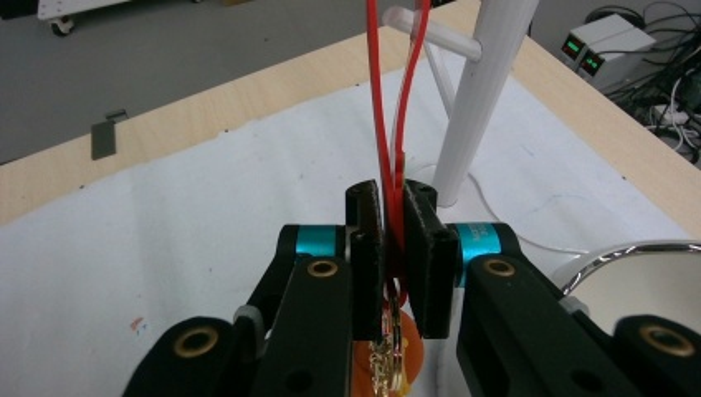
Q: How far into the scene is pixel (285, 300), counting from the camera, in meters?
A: about 0.061 meters
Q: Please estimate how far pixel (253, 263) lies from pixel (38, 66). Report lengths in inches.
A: about 66.3 inches
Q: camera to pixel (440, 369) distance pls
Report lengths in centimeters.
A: about 20.7 centimeters
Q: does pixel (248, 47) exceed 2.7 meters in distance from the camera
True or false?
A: false
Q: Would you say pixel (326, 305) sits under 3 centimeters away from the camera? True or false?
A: false
